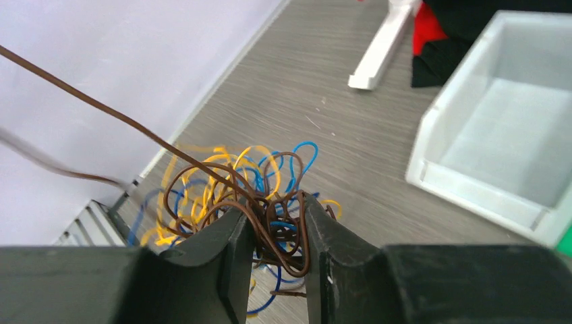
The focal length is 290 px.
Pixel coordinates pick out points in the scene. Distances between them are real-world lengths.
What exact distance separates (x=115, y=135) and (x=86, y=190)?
0.398ft

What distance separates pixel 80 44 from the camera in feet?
1.56

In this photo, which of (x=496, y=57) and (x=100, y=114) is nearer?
(x=496, y=57)

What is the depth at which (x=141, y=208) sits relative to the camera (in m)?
0.50

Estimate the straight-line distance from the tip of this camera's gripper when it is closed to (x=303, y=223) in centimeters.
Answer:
3.8

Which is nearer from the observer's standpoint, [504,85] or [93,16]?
[504,85]

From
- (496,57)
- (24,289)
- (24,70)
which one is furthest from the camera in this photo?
(24,70)

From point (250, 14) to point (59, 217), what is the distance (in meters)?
0.59

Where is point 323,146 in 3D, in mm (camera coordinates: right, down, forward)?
(55, -25, 393)

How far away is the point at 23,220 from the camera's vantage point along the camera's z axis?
1.660 feet

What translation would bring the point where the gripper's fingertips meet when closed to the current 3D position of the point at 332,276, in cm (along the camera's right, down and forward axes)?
(1.3, 0.4, -9.2)

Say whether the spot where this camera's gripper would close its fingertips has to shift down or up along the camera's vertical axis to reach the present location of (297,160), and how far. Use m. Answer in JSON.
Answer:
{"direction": "up", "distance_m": 0.024}

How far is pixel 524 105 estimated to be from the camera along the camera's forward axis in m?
0.30

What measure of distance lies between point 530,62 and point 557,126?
0.07 m

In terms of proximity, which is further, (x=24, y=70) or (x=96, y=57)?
(x=96, y=57)

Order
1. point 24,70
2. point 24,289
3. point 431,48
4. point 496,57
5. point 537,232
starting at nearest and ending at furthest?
1. point 24,289
2. point 537,232
3. point 496,57
4. point 431,48
5. point 24,70

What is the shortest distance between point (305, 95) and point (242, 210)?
36.9cm

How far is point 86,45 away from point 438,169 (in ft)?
1.83

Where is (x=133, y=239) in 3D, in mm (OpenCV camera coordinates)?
(-244, 120, 474)

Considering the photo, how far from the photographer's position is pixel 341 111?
409mm

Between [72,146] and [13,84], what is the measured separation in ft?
0.41

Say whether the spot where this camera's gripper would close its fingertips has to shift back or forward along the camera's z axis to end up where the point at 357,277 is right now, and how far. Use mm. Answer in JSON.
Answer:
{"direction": "back", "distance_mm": 104}

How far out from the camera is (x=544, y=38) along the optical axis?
0.26 meters

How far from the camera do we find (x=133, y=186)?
0.56 metres

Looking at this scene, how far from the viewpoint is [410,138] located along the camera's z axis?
0.34 m

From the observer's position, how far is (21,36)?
1.390ft

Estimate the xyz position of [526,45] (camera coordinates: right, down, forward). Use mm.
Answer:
(236, -116, 279)
